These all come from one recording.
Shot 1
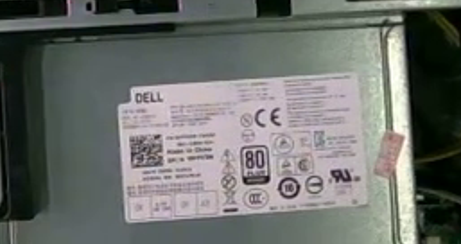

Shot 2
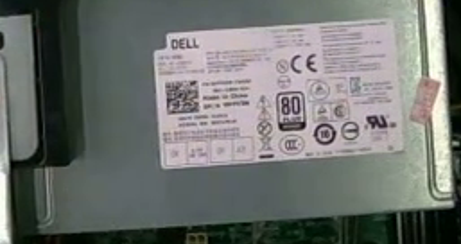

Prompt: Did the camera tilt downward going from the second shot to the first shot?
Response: no

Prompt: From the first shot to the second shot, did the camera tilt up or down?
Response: down

